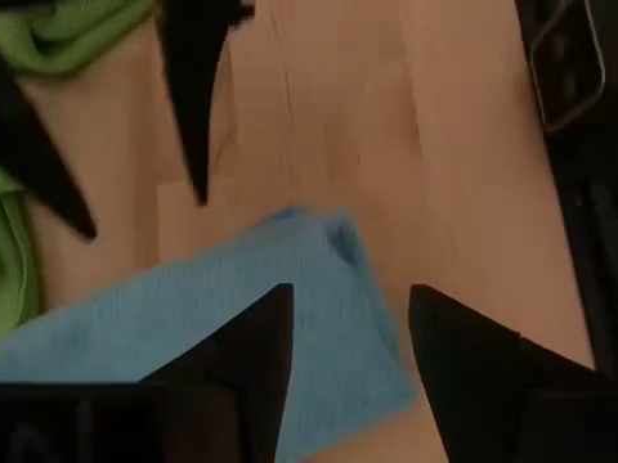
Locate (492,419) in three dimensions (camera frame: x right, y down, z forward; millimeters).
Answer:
(30, 30, 66)

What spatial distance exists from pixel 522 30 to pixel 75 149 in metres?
0.245

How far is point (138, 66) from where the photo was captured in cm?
23.7

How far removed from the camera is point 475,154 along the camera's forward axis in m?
0.197

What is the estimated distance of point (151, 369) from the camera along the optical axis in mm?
190

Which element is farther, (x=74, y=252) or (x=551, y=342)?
(x=74, y=252)

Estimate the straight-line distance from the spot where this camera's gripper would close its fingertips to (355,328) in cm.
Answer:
7.7

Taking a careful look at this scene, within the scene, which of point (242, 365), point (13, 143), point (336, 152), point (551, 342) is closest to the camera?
point (242, 365)

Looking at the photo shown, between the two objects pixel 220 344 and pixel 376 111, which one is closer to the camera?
pixel 220 344

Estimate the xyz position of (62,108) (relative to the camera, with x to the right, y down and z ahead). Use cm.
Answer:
(-14.1, -7.0, 24.1)

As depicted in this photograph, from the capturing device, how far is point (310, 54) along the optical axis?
221 millimetres

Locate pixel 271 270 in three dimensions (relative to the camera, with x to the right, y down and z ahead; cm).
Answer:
(-1.7, 1.8, 18.9)

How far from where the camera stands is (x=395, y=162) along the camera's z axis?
0.665 ft

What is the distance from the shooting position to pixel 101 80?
0.240 m

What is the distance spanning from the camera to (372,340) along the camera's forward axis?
0.591ft

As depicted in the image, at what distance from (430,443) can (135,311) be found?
14.3 cm

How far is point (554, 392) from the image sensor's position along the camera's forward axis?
0.177ft

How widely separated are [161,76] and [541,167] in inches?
8.00

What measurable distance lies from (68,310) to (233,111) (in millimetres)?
126

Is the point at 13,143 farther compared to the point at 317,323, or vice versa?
the point at 317,323

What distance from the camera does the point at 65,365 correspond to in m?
0.189

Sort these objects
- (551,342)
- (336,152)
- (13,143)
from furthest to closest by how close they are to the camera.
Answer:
(336,152)
(551,342)
(13,143)

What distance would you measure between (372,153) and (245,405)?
16.3 cm

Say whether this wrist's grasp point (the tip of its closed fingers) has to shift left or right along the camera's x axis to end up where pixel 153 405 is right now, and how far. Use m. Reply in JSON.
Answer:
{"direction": "left", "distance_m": 0.026}

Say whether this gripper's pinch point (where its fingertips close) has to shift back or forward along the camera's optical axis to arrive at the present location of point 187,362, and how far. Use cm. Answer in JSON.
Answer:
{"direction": "back", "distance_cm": 4.4}

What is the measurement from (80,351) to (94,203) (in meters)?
0.079

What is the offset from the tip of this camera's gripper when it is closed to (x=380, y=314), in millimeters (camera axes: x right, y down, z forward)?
(19, 17, 76)
